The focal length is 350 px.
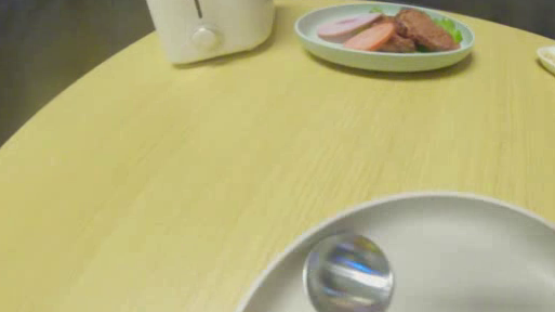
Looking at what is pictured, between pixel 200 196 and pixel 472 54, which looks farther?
pixel 472 54

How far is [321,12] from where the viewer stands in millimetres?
443

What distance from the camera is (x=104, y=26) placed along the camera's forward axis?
74.3 cm

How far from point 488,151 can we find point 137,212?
0.895ft

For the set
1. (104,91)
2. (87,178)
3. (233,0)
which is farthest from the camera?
(104,91)

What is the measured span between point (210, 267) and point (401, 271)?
0.114m

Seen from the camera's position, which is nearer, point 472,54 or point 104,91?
point 472,54

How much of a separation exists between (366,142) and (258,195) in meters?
0.094

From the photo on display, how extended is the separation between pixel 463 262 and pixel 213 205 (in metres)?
0.168

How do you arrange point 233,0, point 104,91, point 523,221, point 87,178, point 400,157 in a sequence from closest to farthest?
1. point 523,221
2. point 400,157
3. point 87,178
4. point 233,0
5. point 104,91

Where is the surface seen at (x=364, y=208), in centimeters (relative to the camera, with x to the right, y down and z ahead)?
(4.4, 3.0, 17.4)

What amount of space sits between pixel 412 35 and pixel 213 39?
0.721 feet

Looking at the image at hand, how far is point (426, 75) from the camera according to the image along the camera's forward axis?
33.5cm

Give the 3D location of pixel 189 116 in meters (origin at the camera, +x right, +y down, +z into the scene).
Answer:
(-0.086, -0.047, 0.341)

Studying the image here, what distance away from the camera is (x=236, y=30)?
1.297 feet

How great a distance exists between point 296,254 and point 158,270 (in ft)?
0.341

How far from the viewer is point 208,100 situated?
359 millimetres

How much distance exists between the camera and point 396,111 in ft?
0.957

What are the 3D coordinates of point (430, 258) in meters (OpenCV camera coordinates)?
(0.080, 0.060, 0.166)

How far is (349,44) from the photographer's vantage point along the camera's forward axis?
36.4cm

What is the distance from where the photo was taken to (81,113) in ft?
1.389

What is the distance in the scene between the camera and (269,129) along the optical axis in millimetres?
300

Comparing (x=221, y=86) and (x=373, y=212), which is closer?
(x=373, y=212)
